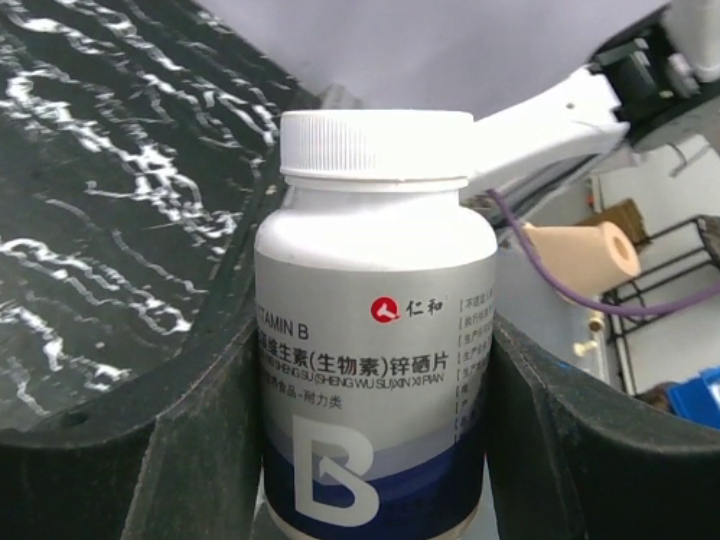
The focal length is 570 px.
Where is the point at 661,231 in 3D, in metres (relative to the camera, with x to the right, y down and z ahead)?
(1.463, -0.185, 2.667)

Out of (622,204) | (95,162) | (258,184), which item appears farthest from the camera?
(622,204)

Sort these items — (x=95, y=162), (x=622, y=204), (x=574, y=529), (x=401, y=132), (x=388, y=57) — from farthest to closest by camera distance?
(x=622, y=204)
(x=388, y=57)
(x=95, y=162)
(x=401, y=132)
(x=574, y=529)

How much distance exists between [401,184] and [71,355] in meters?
0.37

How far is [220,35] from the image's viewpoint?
0.65 m

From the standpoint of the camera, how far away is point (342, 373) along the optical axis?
0.10m

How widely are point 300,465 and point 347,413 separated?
1.6 cm

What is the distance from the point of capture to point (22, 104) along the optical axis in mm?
460

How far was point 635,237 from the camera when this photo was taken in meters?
2.75

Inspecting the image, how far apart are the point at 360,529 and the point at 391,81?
70.0cm

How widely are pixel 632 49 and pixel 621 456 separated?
18.60 inches

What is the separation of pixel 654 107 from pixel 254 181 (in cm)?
37.6

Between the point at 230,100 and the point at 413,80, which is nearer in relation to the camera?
the point at 230,100

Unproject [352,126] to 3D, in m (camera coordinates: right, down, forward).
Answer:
(-0.001, -0.025, 0.098)

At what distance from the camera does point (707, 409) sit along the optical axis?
112.7cm

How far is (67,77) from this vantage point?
497 millimetres

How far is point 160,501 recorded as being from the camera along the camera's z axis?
2.93 inches

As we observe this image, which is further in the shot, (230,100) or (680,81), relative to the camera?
(230,100)

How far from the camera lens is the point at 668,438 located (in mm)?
67

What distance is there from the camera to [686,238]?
258.5 centimetres

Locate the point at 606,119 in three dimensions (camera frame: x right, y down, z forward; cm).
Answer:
(19.9, -12.1, 44.1)

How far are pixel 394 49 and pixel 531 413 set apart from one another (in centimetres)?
68.1

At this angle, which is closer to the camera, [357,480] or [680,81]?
[357,480]
